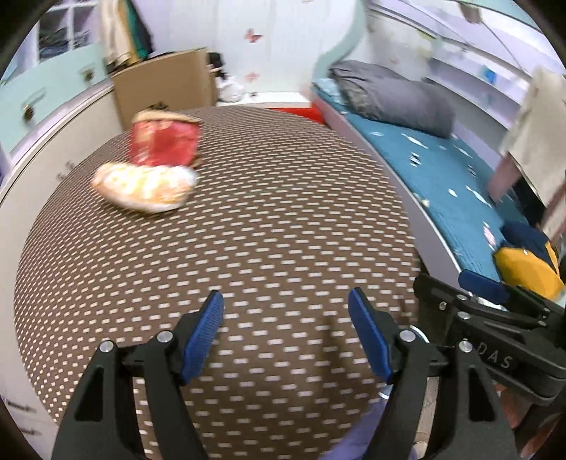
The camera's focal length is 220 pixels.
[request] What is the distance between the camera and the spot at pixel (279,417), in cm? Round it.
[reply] 10 cm
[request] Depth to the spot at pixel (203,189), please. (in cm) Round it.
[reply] 22 cm
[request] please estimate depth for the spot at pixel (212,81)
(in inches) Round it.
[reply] 41 in
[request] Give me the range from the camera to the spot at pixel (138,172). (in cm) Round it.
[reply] 17 cm
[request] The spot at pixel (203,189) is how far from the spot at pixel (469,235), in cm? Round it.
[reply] 83 cm
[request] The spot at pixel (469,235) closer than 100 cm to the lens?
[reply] yes
